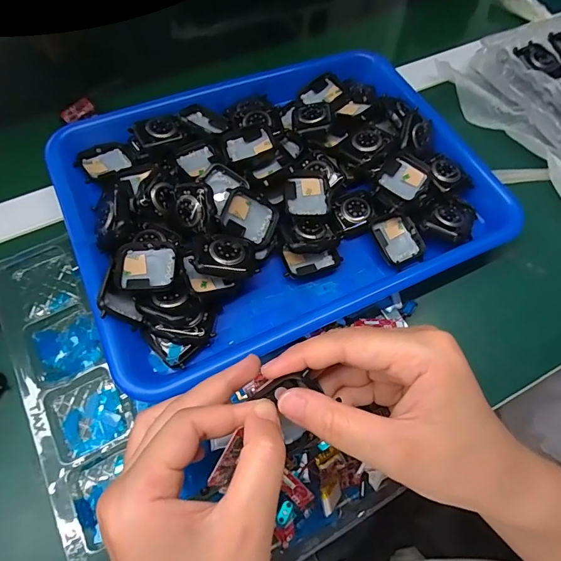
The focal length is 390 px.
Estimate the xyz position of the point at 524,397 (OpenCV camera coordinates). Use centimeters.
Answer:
(37.8, 18.1, 60.7)

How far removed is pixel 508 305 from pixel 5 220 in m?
0.441

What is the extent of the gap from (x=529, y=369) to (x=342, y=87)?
0.998 feet

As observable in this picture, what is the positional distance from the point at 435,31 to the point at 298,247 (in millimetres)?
909

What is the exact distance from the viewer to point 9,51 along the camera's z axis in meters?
0.919

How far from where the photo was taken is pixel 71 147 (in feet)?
1.049

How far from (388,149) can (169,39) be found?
0.951m

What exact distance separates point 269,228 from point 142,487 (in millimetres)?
202

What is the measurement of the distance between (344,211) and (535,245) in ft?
0.557

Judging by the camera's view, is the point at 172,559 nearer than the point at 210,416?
Yes

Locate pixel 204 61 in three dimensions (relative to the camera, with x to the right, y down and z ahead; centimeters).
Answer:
(-20.3, -58.8, 105.2)

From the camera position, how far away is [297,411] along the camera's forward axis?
181mm

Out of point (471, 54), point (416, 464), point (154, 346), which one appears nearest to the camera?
point (416, 464)

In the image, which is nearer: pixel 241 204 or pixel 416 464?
pixel 416 464

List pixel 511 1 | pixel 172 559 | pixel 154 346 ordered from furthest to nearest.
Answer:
1. pixel 511 1
2. pixel 154 346
3. pixel 172 559

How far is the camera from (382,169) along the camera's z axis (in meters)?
0.321

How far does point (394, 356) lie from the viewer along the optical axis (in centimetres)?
17.3

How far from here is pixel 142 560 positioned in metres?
0.142

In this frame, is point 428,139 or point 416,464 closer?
point 416,464

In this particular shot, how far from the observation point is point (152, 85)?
1.063 m

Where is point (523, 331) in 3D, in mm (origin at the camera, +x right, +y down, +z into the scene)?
(206, 43, 332)

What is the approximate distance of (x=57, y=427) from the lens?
10.30 inches

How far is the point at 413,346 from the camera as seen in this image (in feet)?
0.565
